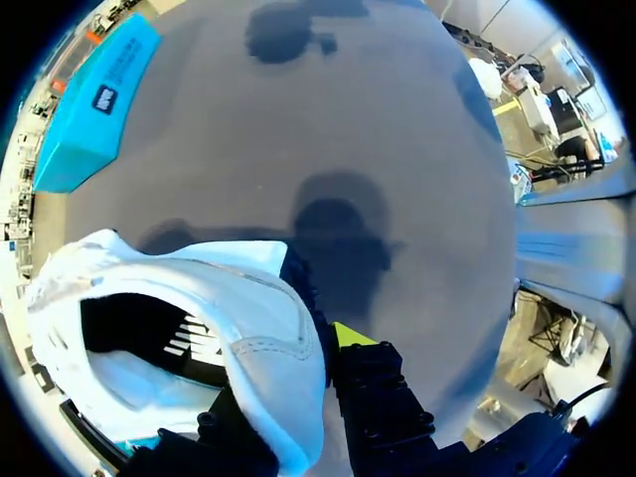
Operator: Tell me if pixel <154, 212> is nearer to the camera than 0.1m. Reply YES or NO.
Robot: NO.
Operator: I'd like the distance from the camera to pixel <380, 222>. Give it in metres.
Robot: Roughly 0.214m.
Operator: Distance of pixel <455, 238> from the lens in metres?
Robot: Roughly 0.211m.
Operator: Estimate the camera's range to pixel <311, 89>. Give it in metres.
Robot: Roughly 0.207m.
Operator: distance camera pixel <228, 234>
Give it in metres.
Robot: Roughly 0.220m.
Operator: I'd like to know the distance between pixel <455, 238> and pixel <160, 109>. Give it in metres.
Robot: Roughly 0.464m.
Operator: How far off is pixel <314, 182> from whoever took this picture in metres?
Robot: Roughly 0.214m.
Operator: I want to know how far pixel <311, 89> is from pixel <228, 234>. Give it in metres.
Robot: Roughly 0.200m.
